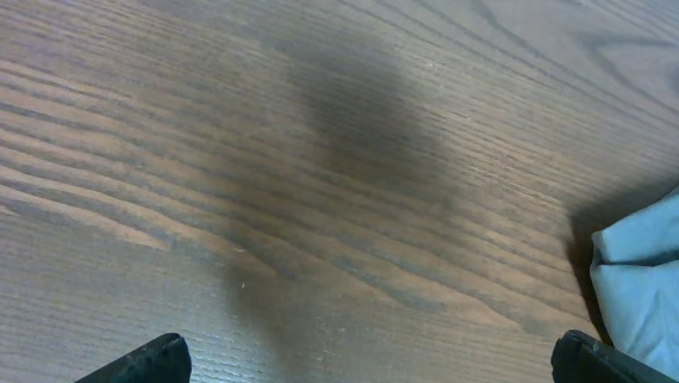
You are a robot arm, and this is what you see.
How much further along its pointing direction must the tool tip go to reach the level of the grey cloth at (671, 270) in cm?
Answer:
16.3 cm
Which side of the fingers is the grey cloth on, and how far over in cm?
Answer:
Right: 21.8 cm
